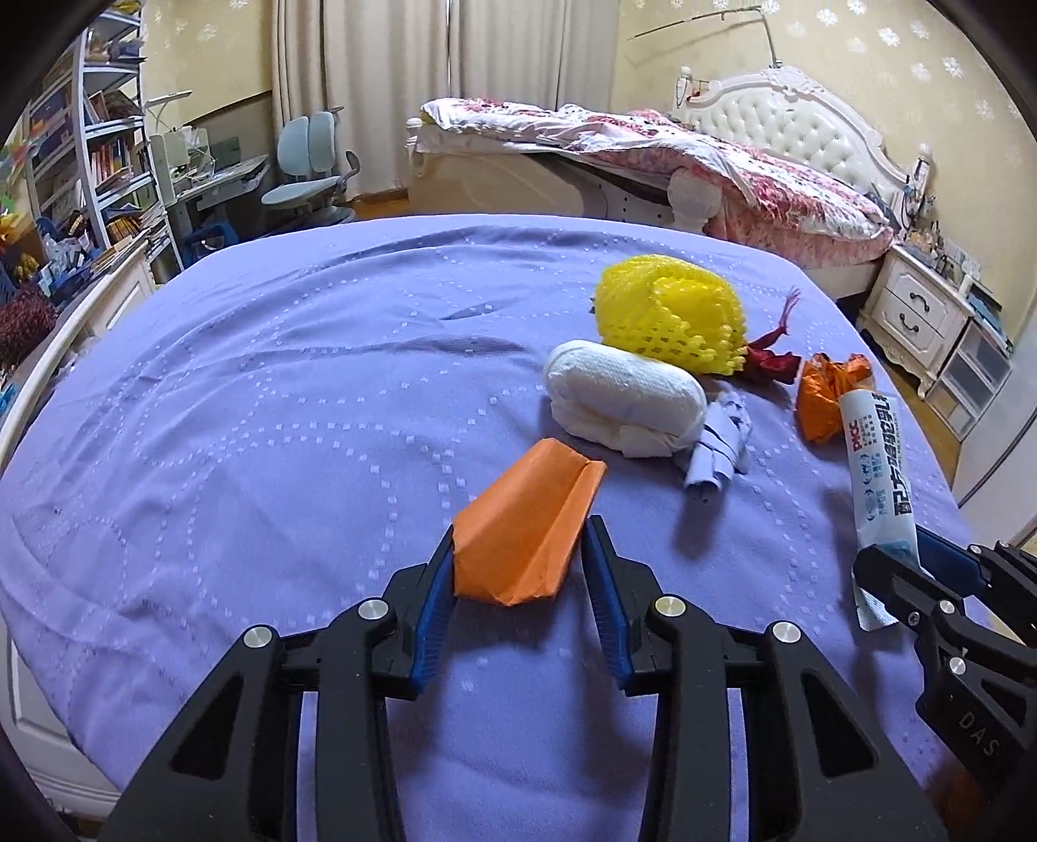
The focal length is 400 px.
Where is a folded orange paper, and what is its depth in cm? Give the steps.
Location: (525, 519)
Endpoints: (470, 503), (576, 544)
Size in the image = sqrt((576 - 470)^2 + (544 - 503)^2) = 114 px
Real size ≈ 3.2 cm
Distance = focal length * real size / size in the image = 400 * 3.2 / 114 = 11.2 cm
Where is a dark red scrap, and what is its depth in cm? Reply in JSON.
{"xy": [772, 357], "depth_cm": 18.6}
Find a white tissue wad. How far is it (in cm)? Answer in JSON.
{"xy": [623, 402], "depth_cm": 14.4}
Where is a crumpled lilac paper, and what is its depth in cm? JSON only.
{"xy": [717, 441], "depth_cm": 13.9}
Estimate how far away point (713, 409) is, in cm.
15.4
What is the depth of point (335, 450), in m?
0.159
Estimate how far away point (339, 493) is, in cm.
14.5
